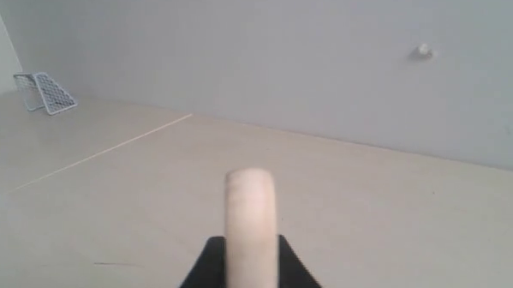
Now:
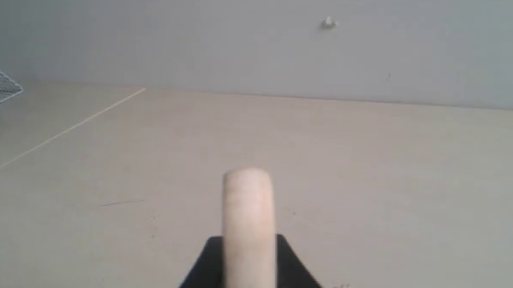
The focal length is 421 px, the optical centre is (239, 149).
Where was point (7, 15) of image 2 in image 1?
[70, 26]
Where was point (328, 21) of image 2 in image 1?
[422, 50]
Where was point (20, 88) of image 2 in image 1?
[74, 102]
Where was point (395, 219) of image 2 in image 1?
out of view
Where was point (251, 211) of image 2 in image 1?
moved
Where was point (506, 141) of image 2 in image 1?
out of view
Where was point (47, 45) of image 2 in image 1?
[103, 60]
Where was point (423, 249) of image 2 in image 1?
out of view
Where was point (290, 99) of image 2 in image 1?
[359, 146]
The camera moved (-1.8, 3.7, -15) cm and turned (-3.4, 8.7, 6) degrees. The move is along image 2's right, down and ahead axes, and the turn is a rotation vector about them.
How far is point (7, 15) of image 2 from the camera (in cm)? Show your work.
Match in image 1: (70, 26)
Lens distortion: small
Without the rotation = (70, 26) rotated by (3.4, -8.7, -6) degrees = (-29, 11)
Shift in x = -29 - 7 = -36 px
Pixels from centre = -29 - 239 = -268 px
Depth = (focal length * move right - pixels from centre * move ahead) / shift = (421 * (-1.8) - (-268) * (-15)) / (-36) = (-757.8 - 4020) / (-36) = -4777.8 / (-36) = 132.7 cm
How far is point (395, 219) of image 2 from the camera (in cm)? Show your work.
Match in image 1: out of view, so can't triangulate
Depth: about 41.7 cm
